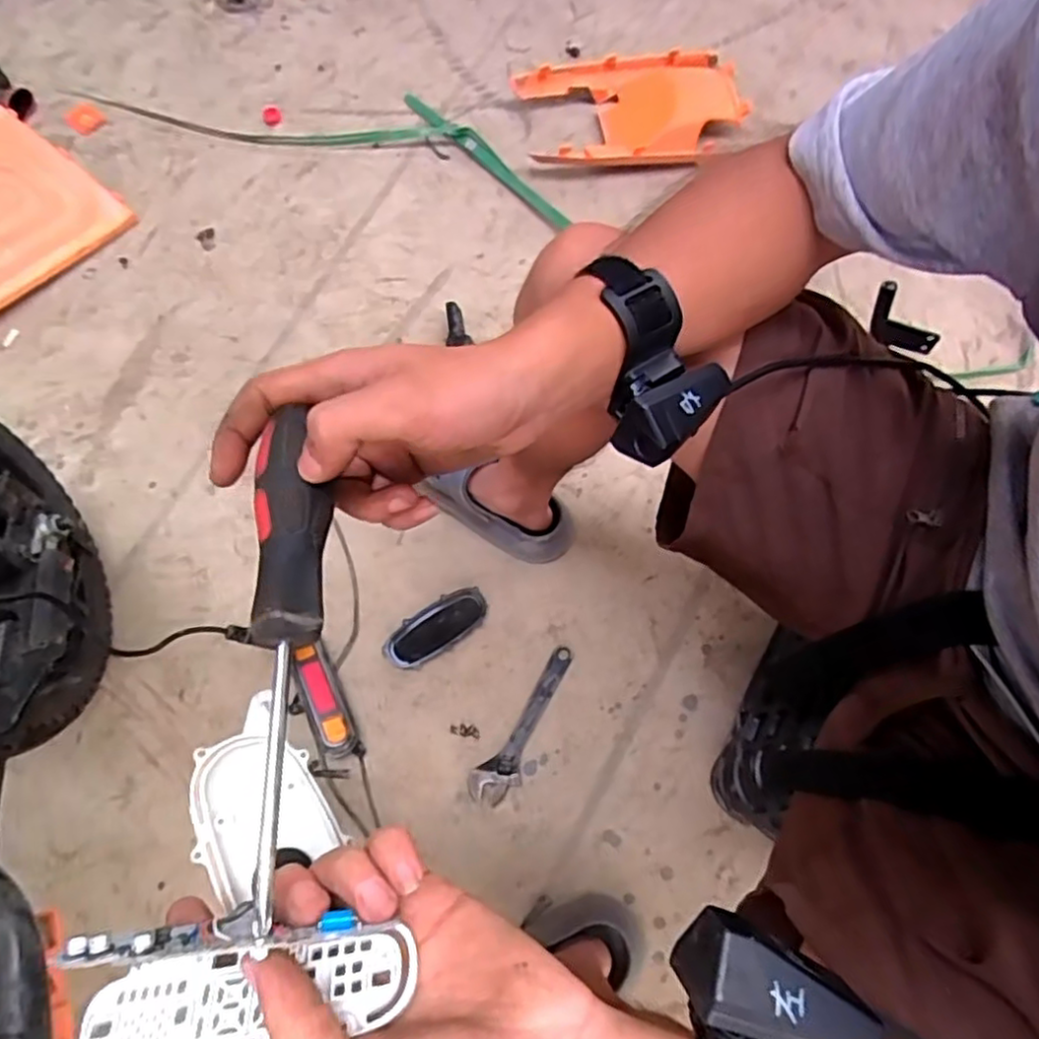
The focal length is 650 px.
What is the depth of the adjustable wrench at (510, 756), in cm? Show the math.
Edges: (573, 656), (474, 800)
True size across the line of sight ≈ 20.1 cm
Apparent size = √((573 − 474)² + (800 − 656)²) = 175 px
Distance from the camera = focal length × true size / apparent size = 650 × 20.1 / 175 = 74.7 cm
